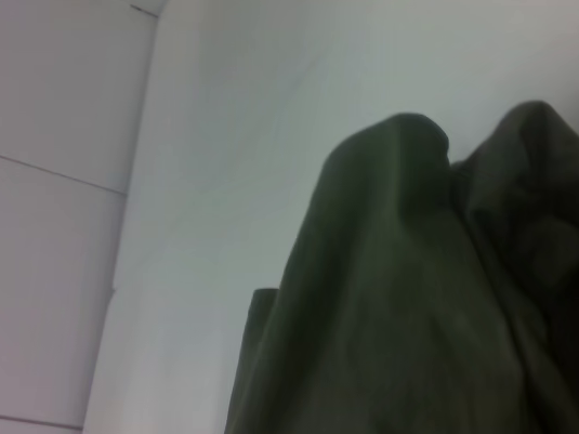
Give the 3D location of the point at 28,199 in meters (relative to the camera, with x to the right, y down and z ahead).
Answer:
(-0.405, -0.027, 1.036)

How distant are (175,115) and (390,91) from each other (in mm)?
578

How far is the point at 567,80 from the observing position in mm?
290

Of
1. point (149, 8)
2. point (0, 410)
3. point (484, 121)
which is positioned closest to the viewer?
point (484, 121)

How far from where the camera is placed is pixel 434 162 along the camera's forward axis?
270 mm

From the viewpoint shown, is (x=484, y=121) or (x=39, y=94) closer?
(x=484, y=121)

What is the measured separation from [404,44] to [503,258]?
0.723 ft

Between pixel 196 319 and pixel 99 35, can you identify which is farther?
pixel 99 35

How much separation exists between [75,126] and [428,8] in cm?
83.4

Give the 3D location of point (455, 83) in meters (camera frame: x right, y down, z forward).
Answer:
(0.092, -0.074, 0.365)

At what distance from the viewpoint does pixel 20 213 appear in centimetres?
102.1

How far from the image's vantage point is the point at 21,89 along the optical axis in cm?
109.5

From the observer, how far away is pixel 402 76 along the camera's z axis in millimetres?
420

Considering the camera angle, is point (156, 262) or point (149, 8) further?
point (149, 8)

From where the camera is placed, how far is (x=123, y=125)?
116.7cm

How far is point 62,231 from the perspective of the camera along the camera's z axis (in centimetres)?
104.3

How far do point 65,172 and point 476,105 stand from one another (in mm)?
872

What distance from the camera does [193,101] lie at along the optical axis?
88.7 centimetres

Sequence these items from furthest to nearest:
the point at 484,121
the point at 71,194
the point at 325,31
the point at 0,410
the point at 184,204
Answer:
the point at 71,194 → the point at 0,410 → the point at 184,204 → the point at 325,31 → the point at 484,121

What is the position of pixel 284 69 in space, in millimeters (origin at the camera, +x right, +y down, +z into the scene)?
(-5, -138, 616)

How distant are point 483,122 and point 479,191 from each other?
92 millimetres

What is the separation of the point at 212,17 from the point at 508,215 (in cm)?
75.0

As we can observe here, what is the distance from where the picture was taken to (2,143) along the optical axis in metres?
1.047
